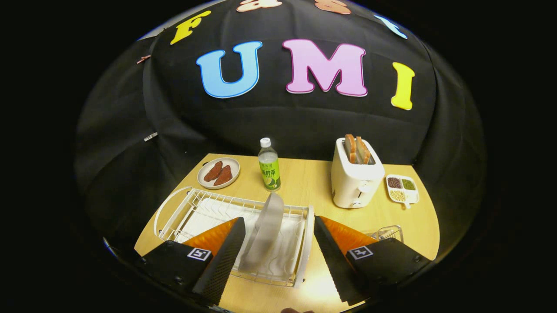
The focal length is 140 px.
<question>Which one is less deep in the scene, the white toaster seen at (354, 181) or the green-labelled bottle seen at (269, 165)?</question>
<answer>The white toaster.</answer>
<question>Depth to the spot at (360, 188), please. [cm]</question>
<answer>31.1 cm.</answer>
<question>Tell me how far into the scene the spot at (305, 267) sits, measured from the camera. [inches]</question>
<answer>7.9 in.</answer>
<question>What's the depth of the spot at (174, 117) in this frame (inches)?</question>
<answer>24.3 in.</answer>
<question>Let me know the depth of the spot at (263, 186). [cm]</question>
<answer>51.0 cm.</answer>
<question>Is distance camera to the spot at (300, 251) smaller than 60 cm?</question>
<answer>Yes.</answer>
